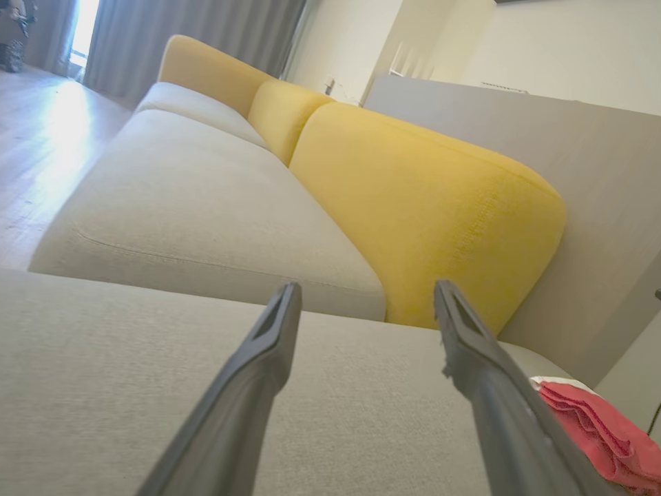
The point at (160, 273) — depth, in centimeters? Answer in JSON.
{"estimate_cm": 47.6}
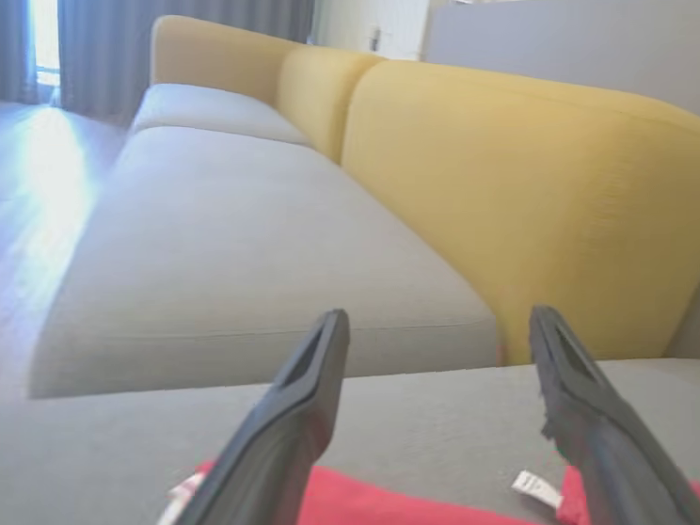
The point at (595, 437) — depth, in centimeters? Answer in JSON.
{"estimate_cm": 6.6}
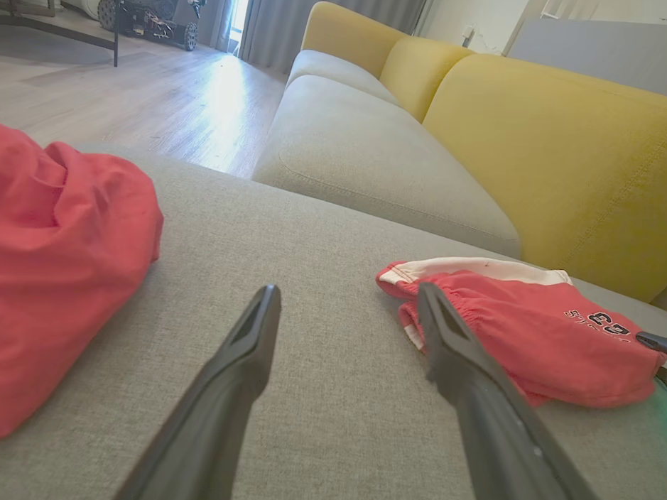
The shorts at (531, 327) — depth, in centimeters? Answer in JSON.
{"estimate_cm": 23.9}
